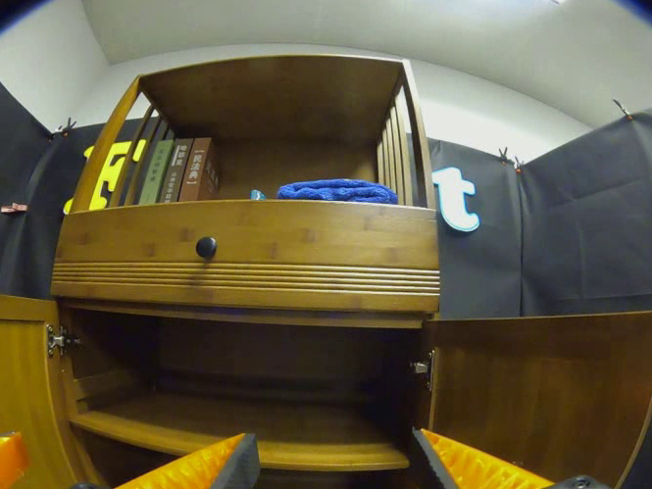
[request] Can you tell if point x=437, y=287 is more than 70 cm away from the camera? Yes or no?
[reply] No.
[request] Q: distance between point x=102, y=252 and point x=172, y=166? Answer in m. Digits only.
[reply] 0.385
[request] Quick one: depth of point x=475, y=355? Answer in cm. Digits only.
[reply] 24.8
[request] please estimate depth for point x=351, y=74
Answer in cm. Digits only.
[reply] 59.9
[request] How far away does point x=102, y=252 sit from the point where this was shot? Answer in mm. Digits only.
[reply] 341
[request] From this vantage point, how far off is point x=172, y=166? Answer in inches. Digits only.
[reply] 25.7
